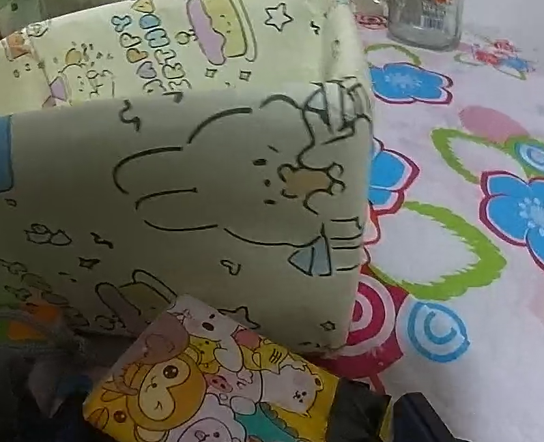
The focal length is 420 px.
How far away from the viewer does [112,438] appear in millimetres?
82

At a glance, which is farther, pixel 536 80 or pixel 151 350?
pixel 536 80

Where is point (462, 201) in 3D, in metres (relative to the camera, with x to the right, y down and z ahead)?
(0.099, -0.013, 0.203)

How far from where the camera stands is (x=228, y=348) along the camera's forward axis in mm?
107

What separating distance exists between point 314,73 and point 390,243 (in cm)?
9.8

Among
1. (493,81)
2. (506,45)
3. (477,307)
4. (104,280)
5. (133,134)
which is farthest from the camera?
(506,45)

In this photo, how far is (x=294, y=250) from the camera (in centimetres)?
10.6

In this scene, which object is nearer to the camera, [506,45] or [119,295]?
[119,295]

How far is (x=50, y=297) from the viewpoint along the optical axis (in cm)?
13.3

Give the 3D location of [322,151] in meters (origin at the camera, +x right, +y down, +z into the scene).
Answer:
(0.010, -0.014, 0.085)

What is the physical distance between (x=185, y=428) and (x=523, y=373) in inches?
4.85

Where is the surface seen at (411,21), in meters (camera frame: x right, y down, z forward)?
(0.141, -0.205, 0.375)

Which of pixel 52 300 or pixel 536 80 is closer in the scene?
pixel 52 300

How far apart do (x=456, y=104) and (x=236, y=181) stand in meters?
0.26

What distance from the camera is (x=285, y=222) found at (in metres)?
0.10

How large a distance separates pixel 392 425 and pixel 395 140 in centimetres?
18.5

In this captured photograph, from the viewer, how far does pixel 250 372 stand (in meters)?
0.10

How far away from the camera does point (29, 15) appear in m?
0.39

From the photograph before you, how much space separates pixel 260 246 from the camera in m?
0.10

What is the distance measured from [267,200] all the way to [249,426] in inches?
2.08

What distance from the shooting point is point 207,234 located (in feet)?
0.34

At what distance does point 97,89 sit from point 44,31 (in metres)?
0.05

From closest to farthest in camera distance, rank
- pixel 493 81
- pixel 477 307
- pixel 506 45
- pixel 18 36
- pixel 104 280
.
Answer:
pixel 104 280, pixel 477 307, pixel 18 36, pixel 493 81, pixel 506 45
